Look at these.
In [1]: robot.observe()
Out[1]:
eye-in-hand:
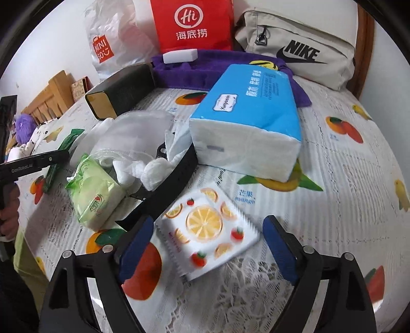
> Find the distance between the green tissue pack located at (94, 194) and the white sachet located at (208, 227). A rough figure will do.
100 mm
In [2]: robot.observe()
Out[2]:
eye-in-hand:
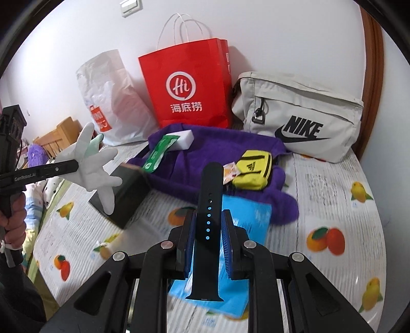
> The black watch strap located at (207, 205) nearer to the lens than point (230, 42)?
yes
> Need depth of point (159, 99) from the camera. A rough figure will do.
416 mm
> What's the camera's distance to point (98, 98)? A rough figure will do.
344 mm
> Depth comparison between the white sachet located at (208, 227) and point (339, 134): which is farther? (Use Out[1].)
point (339, 134)
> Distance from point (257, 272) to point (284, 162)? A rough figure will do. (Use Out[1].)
87 mm
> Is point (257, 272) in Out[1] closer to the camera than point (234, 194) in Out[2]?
yes
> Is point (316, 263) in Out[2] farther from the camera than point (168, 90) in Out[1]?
no
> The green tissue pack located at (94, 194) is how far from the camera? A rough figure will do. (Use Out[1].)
108 mm
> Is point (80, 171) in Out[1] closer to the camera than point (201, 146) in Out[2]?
yes
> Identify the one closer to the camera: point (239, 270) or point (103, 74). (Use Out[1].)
point (239, 270)
